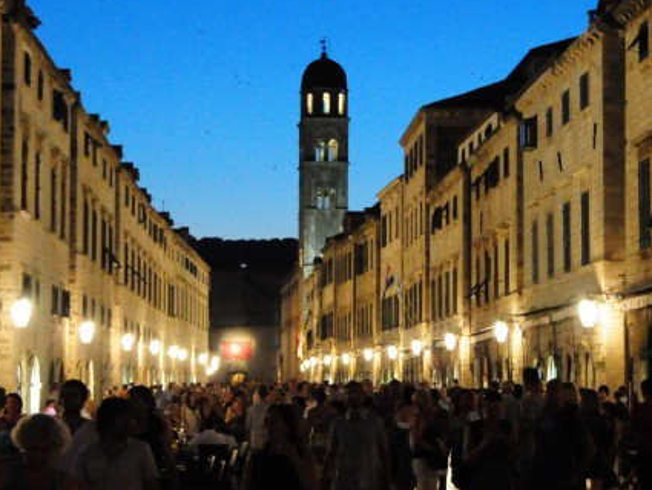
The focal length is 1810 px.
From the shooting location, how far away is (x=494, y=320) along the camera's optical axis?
57825 millimetres

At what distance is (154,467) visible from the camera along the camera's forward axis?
11273mm

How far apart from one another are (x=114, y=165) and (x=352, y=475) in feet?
182

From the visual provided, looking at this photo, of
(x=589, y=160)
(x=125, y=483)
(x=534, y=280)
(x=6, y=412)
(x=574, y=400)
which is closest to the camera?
(x=125, y=483)

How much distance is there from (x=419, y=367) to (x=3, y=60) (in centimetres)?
3728

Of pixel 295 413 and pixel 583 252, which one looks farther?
pixel 583 252

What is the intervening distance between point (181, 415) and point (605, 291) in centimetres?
1284

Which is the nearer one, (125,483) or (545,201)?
(125,483)

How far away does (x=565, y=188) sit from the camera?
46145mm

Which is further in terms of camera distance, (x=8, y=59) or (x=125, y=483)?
(x=8, y=59)

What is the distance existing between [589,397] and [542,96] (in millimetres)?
29332

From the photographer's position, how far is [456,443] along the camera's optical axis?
2373cm

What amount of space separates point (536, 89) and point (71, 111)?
14436 millimetres

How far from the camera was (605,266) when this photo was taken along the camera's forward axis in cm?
4147

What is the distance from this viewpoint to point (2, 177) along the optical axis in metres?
43.2

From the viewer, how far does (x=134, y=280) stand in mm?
77510

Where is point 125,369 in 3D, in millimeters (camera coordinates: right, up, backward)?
(-8036, -4967, -72916)

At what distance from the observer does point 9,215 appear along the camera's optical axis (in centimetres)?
4286

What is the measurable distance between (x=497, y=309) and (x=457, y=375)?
28.0ft

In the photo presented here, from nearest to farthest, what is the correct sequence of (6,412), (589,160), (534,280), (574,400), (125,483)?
(125,483), (574,400), (6,412), (589,160), (534,280)

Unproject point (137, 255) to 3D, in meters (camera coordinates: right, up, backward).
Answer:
(-8.30, -0.47, -80.05)

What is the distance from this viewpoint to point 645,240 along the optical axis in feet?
126

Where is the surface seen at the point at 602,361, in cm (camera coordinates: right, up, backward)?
(629, -265, -4110)
